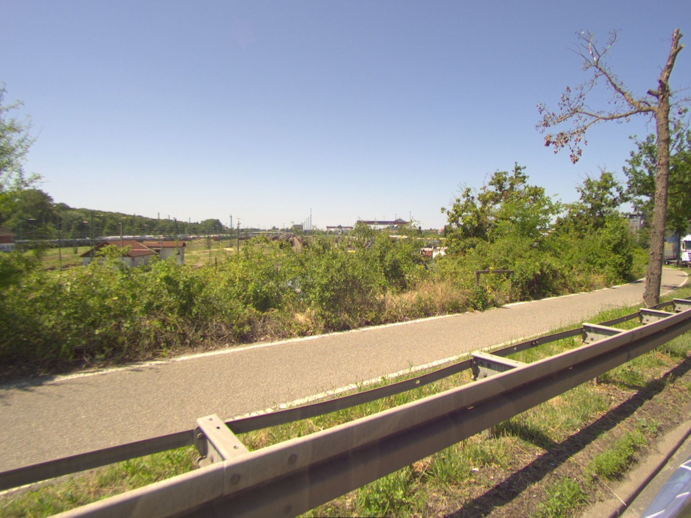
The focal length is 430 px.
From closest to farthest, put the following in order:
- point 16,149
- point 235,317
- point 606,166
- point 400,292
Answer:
point 16,149 < point 235,317 < point 400,292 < point 606,166

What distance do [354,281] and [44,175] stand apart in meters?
4.75

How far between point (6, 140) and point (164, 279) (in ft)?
7.11

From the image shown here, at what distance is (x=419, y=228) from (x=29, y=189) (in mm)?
8710

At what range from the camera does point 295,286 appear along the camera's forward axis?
6734mm

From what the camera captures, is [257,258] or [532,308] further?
[532,308]

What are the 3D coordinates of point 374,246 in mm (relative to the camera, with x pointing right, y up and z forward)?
(592, 243, 8766)

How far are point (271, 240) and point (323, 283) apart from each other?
1355 mm

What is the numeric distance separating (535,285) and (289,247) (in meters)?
8.01

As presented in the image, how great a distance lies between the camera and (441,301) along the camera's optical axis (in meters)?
8.53

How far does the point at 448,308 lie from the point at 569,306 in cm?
351

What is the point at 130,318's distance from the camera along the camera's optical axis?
16.1 ft

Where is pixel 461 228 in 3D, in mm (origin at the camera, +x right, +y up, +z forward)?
(4939, 1257, 18165)

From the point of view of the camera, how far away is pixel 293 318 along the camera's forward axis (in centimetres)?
641

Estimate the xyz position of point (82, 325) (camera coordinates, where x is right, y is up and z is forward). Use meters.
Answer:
(-2.98, -0.72, 4.90)

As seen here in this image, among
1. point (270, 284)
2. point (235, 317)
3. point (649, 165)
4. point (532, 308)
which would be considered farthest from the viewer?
point (649, 165)

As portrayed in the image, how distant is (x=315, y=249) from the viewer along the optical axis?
7365mm

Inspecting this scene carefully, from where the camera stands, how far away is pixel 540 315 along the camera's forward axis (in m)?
8.72

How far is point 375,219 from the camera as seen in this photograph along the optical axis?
10.4m

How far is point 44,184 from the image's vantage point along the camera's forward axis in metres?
5.09

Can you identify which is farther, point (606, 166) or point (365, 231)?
point (606, 166)

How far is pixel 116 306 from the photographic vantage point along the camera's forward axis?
17.0 ft

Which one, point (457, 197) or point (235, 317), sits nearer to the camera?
point (235, 317)
